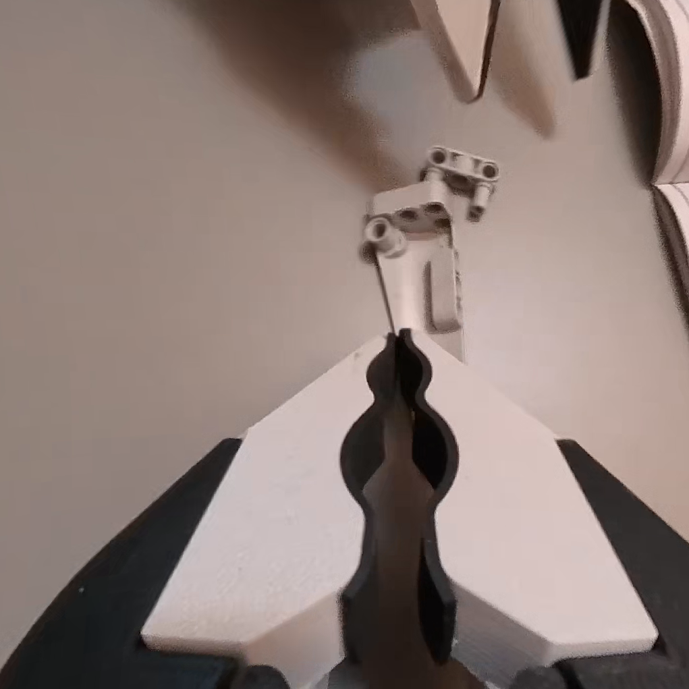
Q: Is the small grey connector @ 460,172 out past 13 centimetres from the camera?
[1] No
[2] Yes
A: [2]
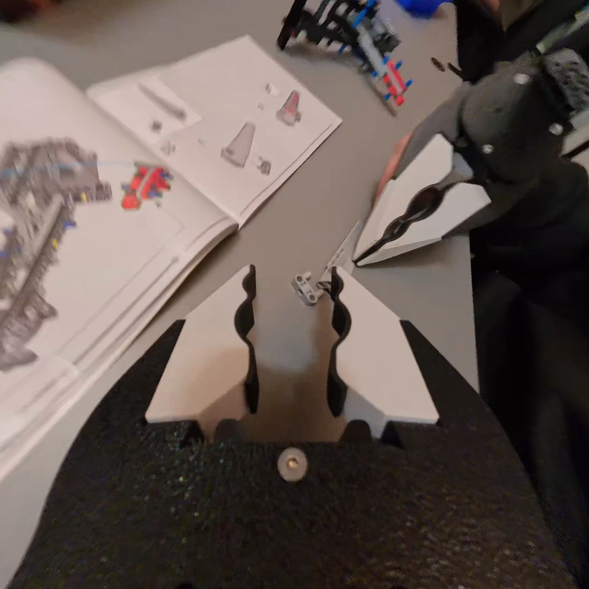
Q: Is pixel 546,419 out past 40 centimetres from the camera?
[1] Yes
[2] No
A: [2]
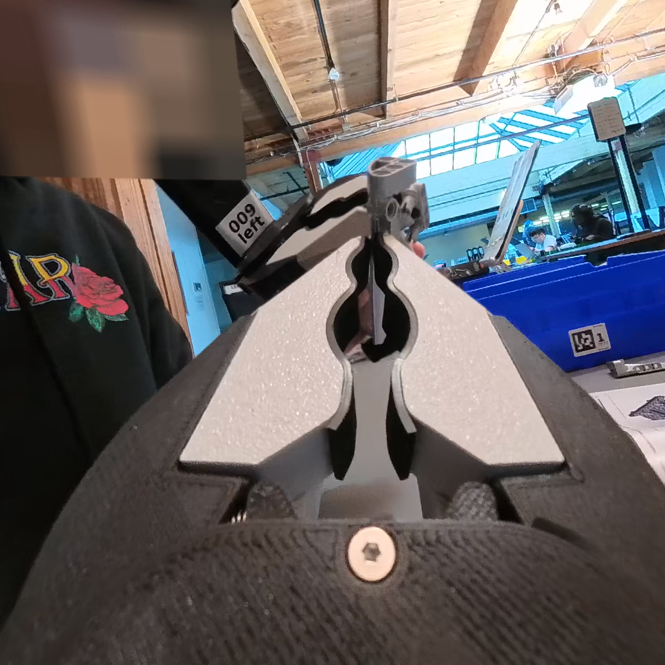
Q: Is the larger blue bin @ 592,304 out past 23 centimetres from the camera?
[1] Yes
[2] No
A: [1]
